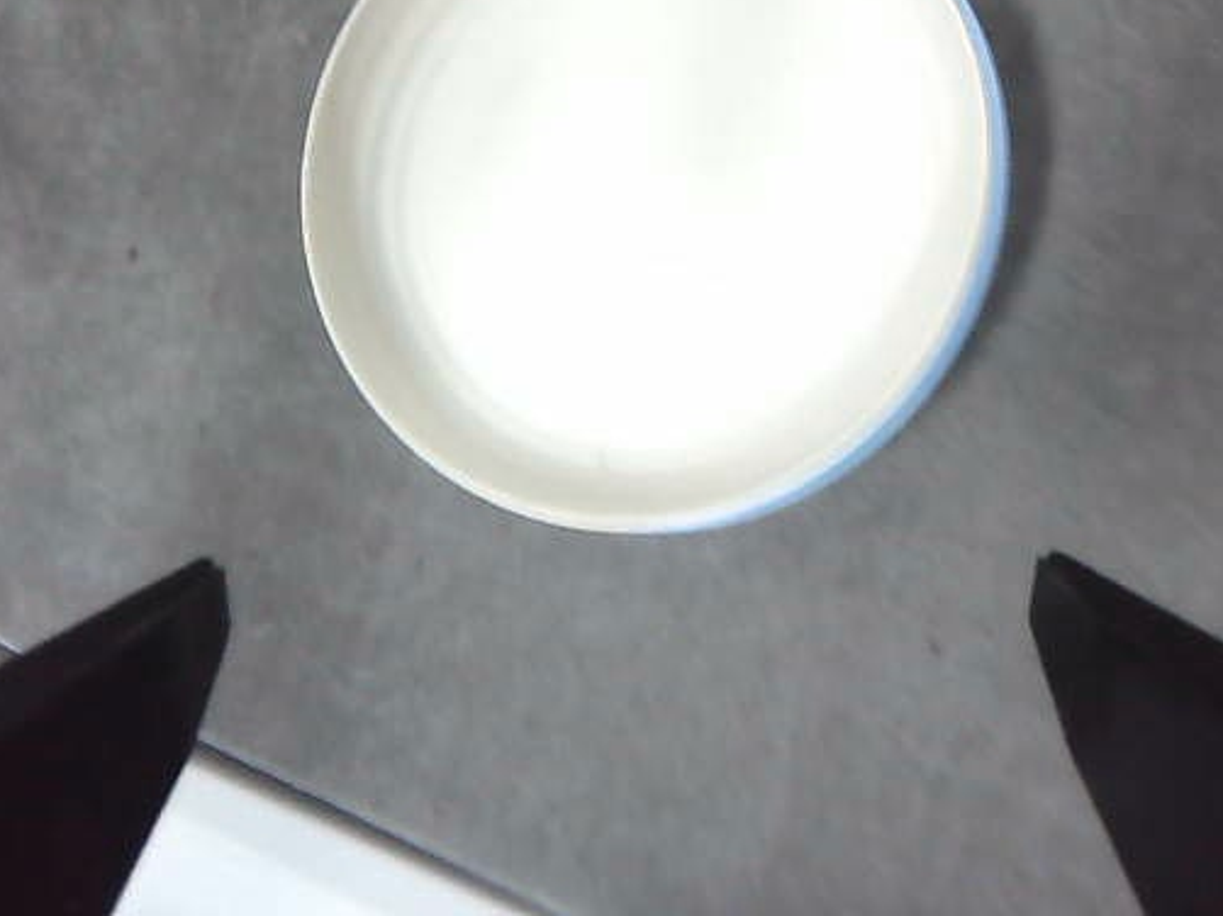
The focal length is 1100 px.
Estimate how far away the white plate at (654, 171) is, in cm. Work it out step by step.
True size ≈ 22.3 cm
Edges: (303, 179), (1002, 179)
Size in pixels = 1002 - 303 = 699 px
Depth = focal length * true size / size in pixels = 1100 * 22.3 / 699 = 35.1 cm
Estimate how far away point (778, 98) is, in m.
0.34
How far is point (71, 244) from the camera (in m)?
0.42
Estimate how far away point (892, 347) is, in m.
0.31
